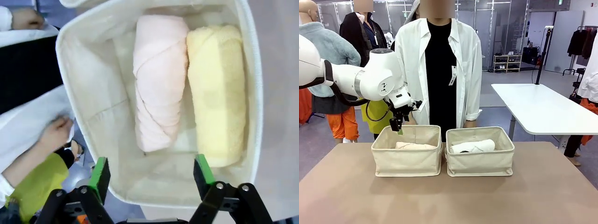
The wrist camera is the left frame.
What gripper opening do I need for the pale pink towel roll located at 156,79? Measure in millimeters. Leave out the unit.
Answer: 70
